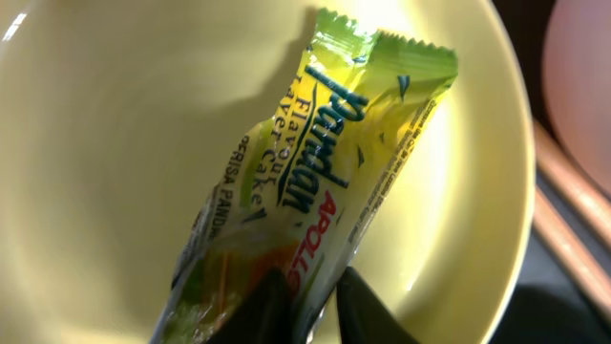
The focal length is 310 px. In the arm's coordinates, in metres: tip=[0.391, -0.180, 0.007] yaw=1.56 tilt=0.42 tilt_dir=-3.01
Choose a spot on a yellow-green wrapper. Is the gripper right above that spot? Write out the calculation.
Yellow-green wrapper: at (315, 165)
Where the gripper would land: (307, 269)
Gap right in the picture ~ 0.004 m
Gap up in the picture ~ 0.036 m
Picture right, in the arm's axes = (cos(yaw), sin(yaw)) = (cos(1.56), sin(1.56)) = (0.011, 1.000)
Picture up, in the arm's axes = (-sin(yaw), cos(yaw)) = (-1.000, 0.011)
Move = gap right * picture right + gap up * picture up = 0.004 * (0.011, 1.000) + 0.036 * (-1.000, 0.011) = (-0.036, 0.004) m
New position = tip + move = (0.391, -0.180) + (-0.036, 0.004) = (0.355, -0.176) m
Length of the move = sqrt((-0.036)**2 + 0.004**2) = 0.036 m
Lined up (within 0.02 m)? 0.036 >= 0.02, so no
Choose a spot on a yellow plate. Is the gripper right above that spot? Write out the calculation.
Yellow plate: at (140, 79)
Where the gripper would land: (307, 269)
Gap right in the picture ~ -0.058 m
Gap up in the picture ~ 0.064 m
Picture right, in the arm's axes = (cos(yaw), sin(yaw)) = (cos(1.56), sin(1.56)) = (0.011, 1.000)
Picture up, in the arm's axes = (-sin(yaw), cos(yaw)) = (-1.000, 0.011)
Move = gap right * picture right + gap up * picture up = -0.058 * (0.011, 1.000) + 0.064 * (-1.000, 0.011) = (-0.065, -0.057) m
New position = tip + move = (0.391, -0.180) + (-0.065, -0.057) = (0.326, -0.237) m
Length of the move = sqrt((-0.065)**2 + (-0.057)**2) = 0.086 m
Lined up (within 0.02 m)? 0.086 >= 0.02, so no
